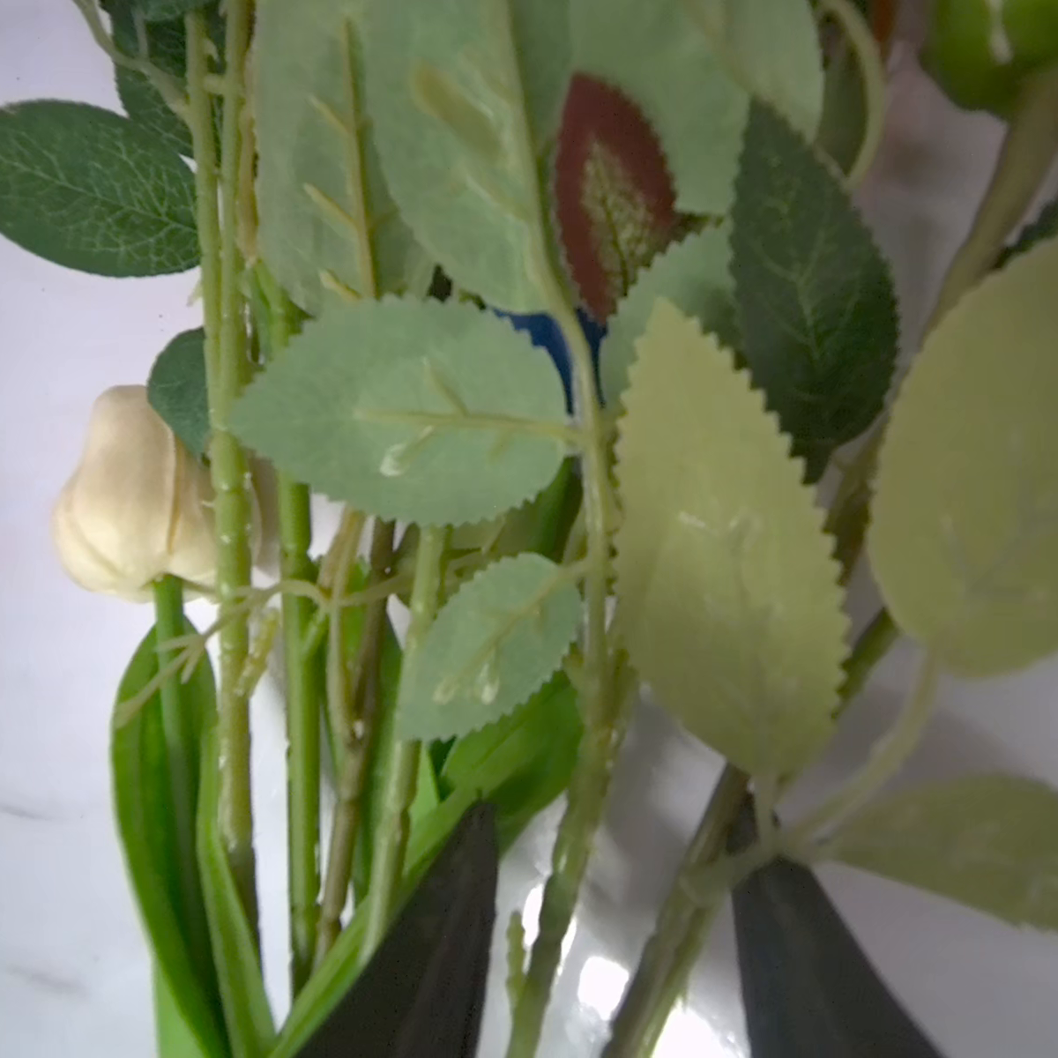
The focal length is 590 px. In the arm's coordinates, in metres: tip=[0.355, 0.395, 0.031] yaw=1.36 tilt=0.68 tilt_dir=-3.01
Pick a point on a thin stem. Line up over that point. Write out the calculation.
Thin stem: at (400, 828)
Spot straight below the gripper: (611, 844)
Error right in the picture ~ -0.026 m
Error up in the picture ~ 0.006 m
Picture right, in the arm's axes = (cos(yaw), sin(yaw)) = (cos(1.36), sin(1.36)) = (0.209, 0.978)
Picture up, in the arm's axes = (-sin(yaw), cos(yaw)) = (-0.978, 0.209)
Move = error right * picture right + error up * picture up = -0.026 * (0.209, 0.978) + 0.006 * (-0.978, 0.209) = (-0.011, -0.024) m
Target = tip + move = (0.355, 0.395) + (-0.011, -0.024) = (0.344, 0.371) m
Length of the move = sqrt((-0.011)**2 + (-0.024)**2) = 0.026 m
Lined up already (within 0.02 m)? 0.026 >= 0.02, so no
